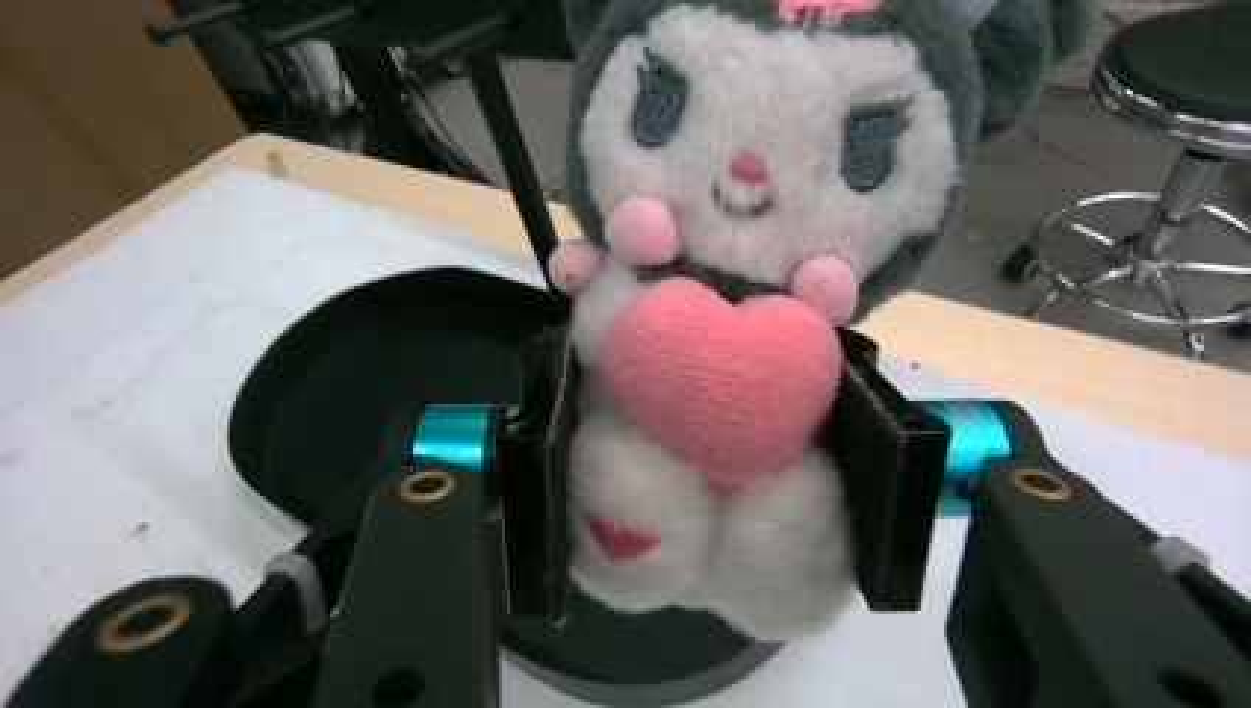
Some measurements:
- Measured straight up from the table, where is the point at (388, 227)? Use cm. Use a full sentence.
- Measured up from the table, the point at (388, 227) is at 0.0 centimeters.
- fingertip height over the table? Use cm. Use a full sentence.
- The fingertips are 15.9 centimeters off the table.
